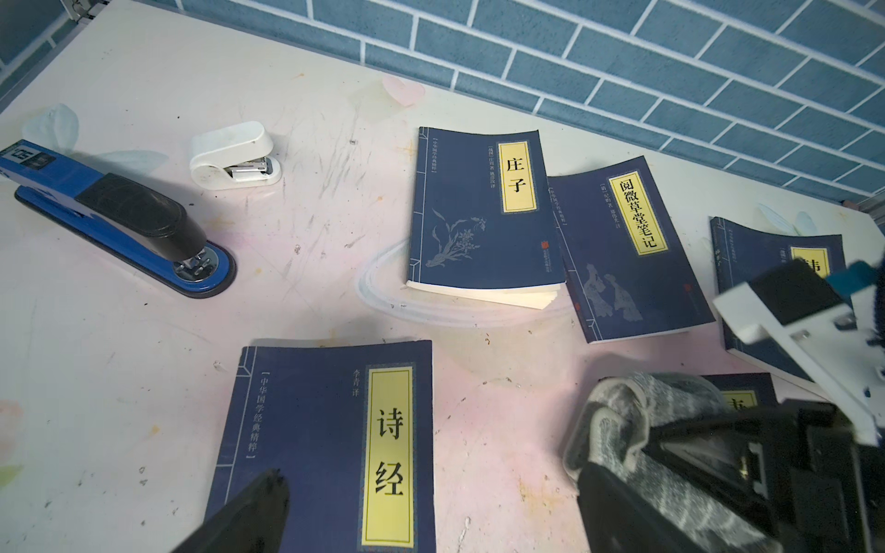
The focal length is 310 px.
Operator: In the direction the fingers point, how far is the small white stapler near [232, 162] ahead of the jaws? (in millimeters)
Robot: about 203 millimeters
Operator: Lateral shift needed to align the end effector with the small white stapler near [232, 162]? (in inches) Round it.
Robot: 6 inches left
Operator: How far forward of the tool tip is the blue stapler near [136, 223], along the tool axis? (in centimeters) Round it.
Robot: about 12 centimeters
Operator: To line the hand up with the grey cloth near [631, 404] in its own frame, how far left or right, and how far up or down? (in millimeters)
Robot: 149 millimeters right, then 84 millimeters down
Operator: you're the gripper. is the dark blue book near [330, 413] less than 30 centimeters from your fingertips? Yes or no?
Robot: yes
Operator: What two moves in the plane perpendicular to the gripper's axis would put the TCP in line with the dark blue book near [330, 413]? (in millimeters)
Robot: 64 millimeters left, then 62 millimeters down
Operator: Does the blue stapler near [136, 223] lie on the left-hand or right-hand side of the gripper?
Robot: left
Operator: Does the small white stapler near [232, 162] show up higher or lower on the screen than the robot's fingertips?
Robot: higher
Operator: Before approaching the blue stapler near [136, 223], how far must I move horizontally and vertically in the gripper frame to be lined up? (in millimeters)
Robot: 170 millimeters left, then 43 millimeters up
